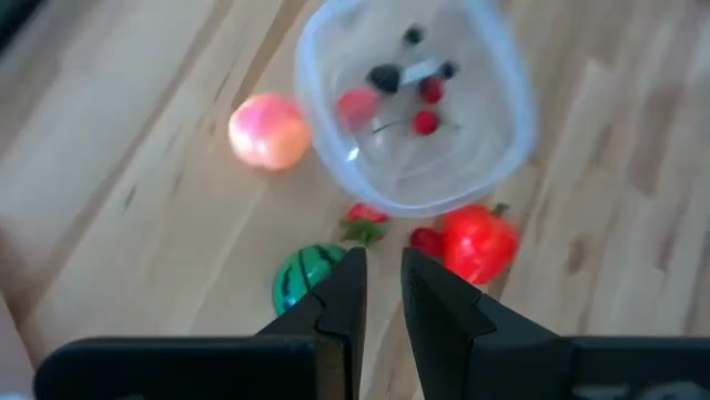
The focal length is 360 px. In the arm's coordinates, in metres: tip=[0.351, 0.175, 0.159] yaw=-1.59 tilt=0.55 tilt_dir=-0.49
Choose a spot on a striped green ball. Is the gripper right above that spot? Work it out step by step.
Striped green ball: pixel (302, 277)
Spot straight below the gripper: (322, 259)
Gap right in the image ≈ -0.013 m
Gap up in the image ≈ -0.010 m
Image right, in the arm's axes = (cos(yaw), sin(yaw)) = (cos(-1.59), sin(-1.59)) = (-0.019, -1.000)
Image up, in the arm's axes = (-sin(yaw), cos(yaw)) = (1.000, -0.019)
Move = gap right · image right + gap up · image up = -0.013 · (-0.019, -1.000) + (-0.010) · (1.000, -0.019) = (-0.010, 0.013) m
Goal = tip + move = (0.351, 0.175) + (-0.010, 0.013) = (0.341, 0.188) m
Distance to move = √((-0.010)² + 0.013²) = 0.016 m
Lined up (within 0.02 m)? 0.016 < 0.02, so yes
